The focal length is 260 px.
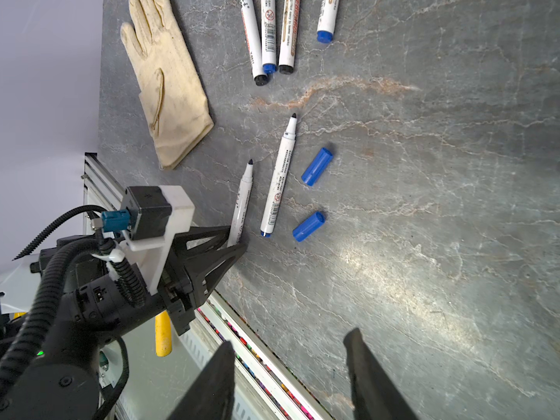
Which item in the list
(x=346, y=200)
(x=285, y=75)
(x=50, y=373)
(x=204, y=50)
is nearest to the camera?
(x=50, y=373)

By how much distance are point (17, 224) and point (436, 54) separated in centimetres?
83.6

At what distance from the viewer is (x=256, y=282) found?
1.051ft

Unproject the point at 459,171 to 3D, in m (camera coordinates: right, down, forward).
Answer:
(0.126, -0.025, 0.176)

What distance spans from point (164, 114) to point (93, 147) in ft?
1.177

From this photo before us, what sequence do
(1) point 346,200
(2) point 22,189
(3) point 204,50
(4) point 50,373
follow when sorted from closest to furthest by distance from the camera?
1. (4) point 50,373
2. (1) point 346,200
3. (3) point 204,50
4. (2) point 22,189

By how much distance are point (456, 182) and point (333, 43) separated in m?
0.147

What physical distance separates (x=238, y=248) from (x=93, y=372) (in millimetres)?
163

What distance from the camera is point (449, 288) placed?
18.9cm

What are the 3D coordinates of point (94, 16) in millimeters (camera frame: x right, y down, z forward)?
(-354, -347, 512)

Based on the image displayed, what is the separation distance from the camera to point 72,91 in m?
0.554

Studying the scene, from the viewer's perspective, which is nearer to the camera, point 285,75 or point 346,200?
point 346,200

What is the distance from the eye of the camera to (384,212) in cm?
21.3

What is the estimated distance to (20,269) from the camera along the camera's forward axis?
0.351 metres

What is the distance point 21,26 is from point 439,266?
2.332ft

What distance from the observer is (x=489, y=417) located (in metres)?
0.183

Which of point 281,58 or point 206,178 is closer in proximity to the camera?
point 281,58

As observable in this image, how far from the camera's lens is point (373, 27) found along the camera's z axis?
0.660ft

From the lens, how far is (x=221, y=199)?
34.3 centimetres

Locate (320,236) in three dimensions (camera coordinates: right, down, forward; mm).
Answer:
(41, 24, 254)

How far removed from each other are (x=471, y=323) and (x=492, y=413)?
0.062 metres

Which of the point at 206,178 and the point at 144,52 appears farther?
the point at 144,52

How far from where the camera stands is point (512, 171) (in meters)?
0.158
